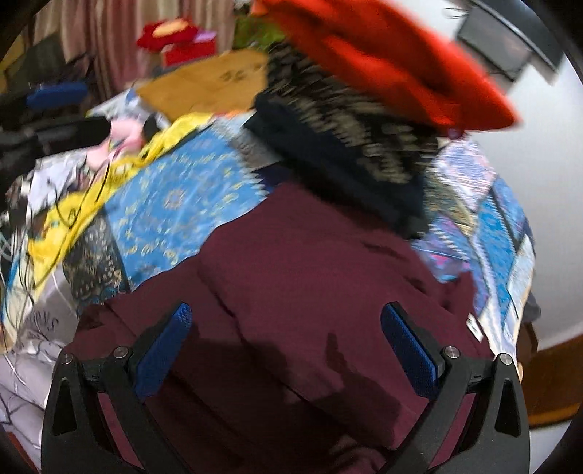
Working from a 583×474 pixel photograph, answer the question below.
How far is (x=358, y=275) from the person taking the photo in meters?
0.195

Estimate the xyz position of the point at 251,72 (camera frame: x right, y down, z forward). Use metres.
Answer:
(-0.103, -0.527, 0.553)

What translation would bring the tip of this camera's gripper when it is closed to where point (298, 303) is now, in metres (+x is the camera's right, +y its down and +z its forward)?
(0.010, 0.011, 0.038)

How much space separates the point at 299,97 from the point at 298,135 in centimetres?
5.0

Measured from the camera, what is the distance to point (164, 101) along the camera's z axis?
16.79 inches

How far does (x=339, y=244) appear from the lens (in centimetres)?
21.3

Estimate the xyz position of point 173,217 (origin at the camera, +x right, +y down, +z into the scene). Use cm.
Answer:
(-12.5, -2.7, 23.1)

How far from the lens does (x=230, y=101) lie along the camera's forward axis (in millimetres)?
470

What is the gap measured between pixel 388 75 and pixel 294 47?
0.368 feet

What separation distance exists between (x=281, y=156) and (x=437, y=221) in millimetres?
256

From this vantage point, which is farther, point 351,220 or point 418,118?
point 351,220

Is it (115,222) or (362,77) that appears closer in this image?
(362,77)

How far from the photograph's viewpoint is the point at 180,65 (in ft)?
2.176

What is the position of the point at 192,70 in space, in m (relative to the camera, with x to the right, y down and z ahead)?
(-0.279, -0.520, 0.495)

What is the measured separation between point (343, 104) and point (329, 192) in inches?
4.37

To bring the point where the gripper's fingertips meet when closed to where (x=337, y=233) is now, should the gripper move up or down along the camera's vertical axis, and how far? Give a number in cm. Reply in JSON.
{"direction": "up", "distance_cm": 4.4}

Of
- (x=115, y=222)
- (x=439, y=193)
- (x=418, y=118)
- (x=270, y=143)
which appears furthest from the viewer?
(x=439, y=193)

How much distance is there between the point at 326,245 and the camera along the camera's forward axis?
0.210m

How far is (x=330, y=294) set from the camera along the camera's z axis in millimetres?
176

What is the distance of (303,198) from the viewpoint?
0.248m

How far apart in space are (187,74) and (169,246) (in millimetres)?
586

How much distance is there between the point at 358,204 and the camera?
0.252 m

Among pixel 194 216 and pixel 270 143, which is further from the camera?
pixel 270 143

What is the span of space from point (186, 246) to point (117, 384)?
0.619 ft

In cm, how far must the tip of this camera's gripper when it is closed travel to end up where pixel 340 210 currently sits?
14.9

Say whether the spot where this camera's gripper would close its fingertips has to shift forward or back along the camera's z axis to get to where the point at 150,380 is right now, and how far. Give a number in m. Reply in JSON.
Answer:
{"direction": "back", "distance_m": 0.068}

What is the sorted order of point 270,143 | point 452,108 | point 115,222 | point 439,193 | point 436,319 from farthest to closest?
point 439,193 → point 270,143 → point 115,222 → point 436,319 → point 452,108
